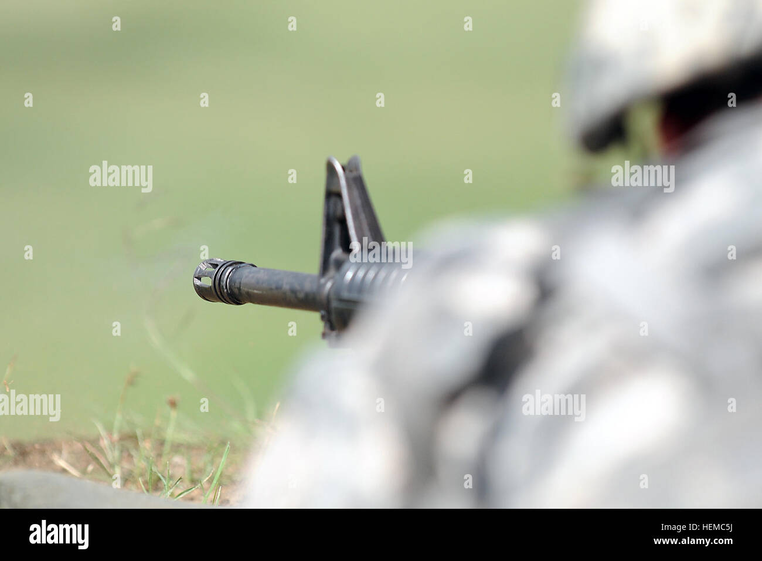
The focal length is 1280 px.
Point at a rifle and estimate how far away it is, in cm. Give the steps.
Location: (333, 267)
Opposite edges: (208, 301), (380, 229)
Apparent span = √((380 - 208)² + (301 - 229)²) = 186 px
Real span ≈ 10.0 cm
Depth = focal length · real span / apparent span = 1280 · 10.0 / 186 = 68.8 cm
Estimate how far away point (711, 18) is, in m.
0.40
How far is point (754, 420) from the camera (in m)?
0.35
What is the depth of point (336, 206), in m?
0.69
